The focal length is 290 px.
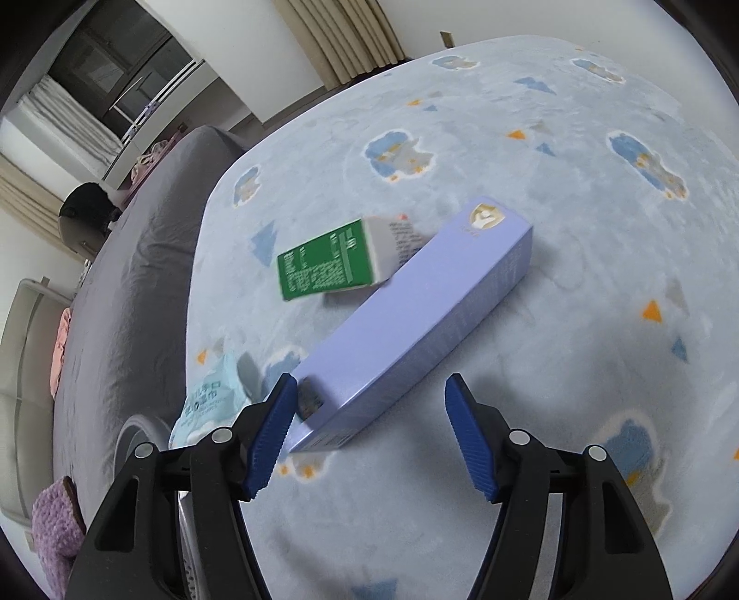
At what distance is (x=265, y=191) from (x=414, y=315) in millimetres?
269

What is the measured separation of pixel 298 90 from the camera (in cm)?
140.2

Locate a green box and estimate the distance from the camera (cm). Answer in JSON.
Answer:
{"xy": [328, 268], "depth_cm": 13.7}

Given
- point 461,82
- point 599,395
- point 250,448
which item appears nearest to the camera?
point 250,448

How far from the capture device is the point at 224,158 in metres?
0.829

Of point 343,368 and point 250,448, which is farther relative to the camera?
point 343,368

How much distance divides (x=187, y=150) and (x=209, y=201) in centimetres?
61.4

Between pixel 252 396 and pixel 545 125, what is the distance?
13.01 inches

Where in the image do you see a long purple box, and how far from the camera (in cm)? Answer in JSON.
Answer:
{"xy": [416, 319], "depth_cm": 11.4}

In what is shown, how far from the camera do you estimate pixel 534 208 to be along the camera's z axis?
154 millimetres

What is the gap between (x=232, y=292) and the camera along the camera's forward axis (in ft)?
0.798

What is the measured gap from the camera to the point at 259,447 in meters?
0.074

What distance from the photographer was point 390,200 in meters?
0.204

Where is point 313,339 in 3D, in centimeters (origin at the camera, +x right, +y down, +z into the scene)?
(-3.8, 1.6, 18.5)

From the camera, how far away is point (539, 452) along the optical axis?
65 mm

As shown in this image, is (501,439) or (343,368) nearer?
(501,439)

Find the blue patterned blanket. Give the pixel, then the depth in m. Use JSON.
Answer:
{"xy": [578, 286], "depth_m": 0.127}

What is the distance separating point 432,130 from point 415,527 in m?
0.303

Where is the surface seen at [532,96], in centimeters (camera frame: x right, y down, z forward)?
(16.7, -22.6, 19.1)

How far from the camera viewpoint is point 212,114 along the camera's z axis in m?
1.707
